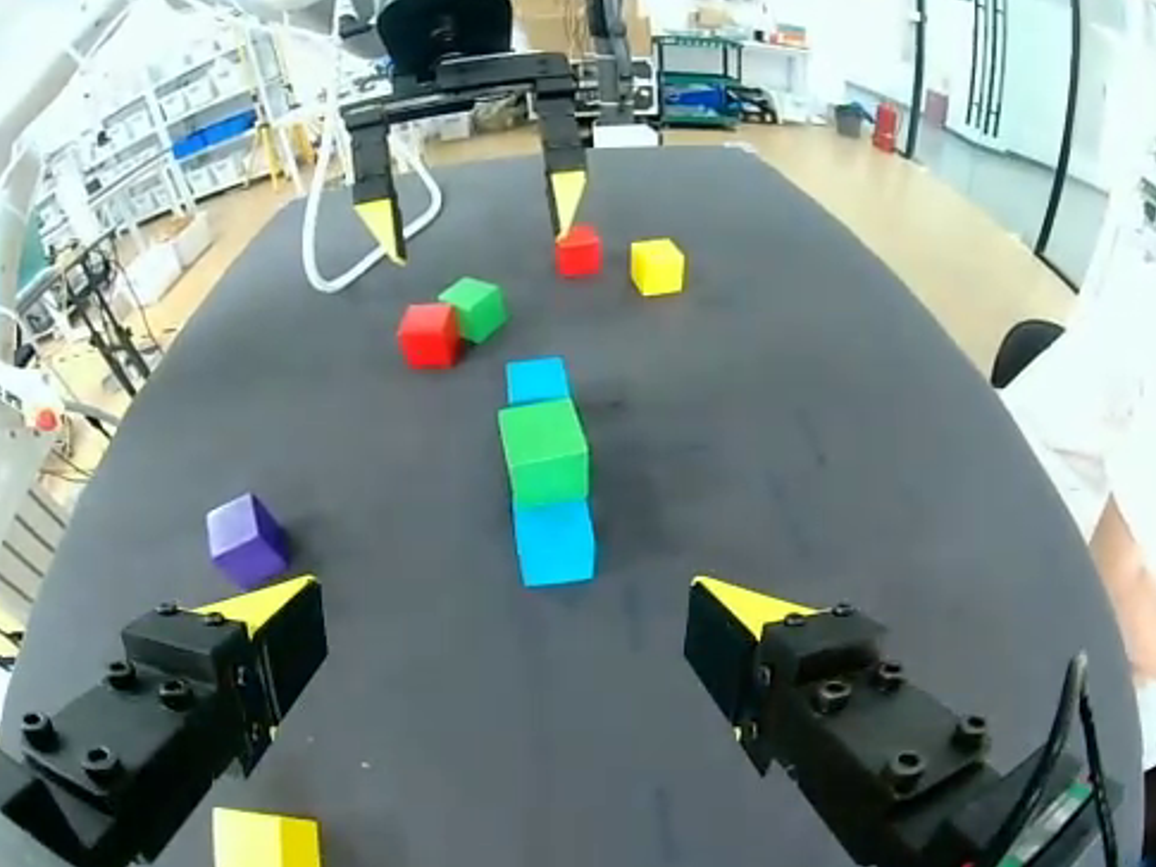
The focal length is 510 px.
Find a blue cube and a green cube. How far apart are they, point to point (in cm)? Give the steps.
Blue cube: pixel (551, 534), depth ≈ 19.1 cm
Green cube: pixel (542, 437), depth ≈ 18.8 cm
Offset across the image ≈ 3.8 cm
Depth offset = 19.1 - 18.8 = 0.3 cm
Total distance = √(offset across the image² + depth offset²) = √(3.8² + 0.3²) = 3.8 cm
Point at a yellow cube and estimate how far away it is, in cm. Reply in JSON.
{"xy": [659, 260], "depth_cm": 33.4}
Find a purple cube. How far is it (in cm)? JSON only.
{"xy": [246, 539], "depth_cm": 20.0}
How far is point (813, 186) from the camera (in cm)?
239.0
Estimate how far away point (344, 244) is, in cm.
48.9
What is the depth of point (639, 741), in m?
0.153
